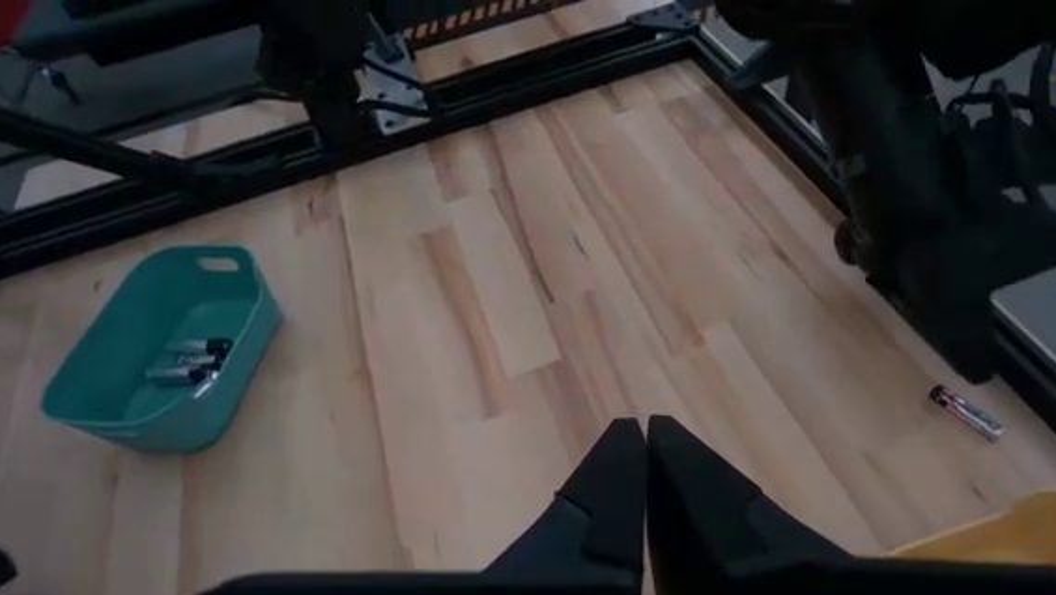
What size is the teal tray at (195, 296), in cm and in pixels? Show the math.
True span ≈ 15.9 cm
Edge pixels: (119, 441), (217, 246)
Span in the image = √((217 - 119)² + (441 - 246)²) = 218 px
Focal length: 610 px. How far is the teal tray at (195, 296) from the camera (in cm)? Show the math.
Distance from the camera = focal length · true span / span in the image = 610 · 15.9 / 218 = 44.5 cm
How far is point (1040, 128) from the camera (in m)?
0.300
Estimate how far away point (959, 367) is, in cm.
34.0
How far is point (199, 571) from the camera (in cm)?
37.0
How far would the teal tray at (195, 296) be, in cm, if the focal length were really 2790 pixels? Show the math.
Distance from the camera = focal length · true span / span in the image = 2790 · 15.9 / 218 = 203.5 cm
